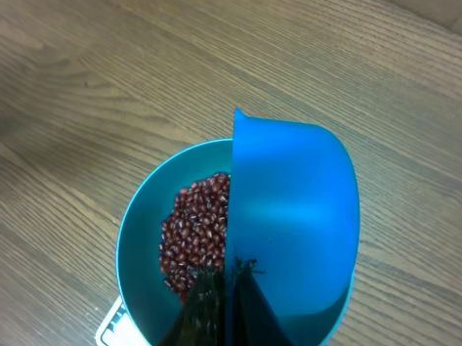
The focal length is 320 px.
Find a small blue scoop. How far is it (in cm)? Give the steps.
Location: (293, 209)
Opposite edges: (228, 211), (359, 219)
Size in pixels = sqrt((359 - 228)^2 + (219 - 211)^2) = 131 px
Actual size ≈ 4.5 cm
Distance = focal length * actual size / size in pixels = 320 * 4.5 / 131 = 11.0 cm
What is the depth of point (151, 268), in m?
0.26
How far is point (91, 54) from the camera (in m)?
0.37
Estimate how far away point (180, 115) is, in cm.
35.1
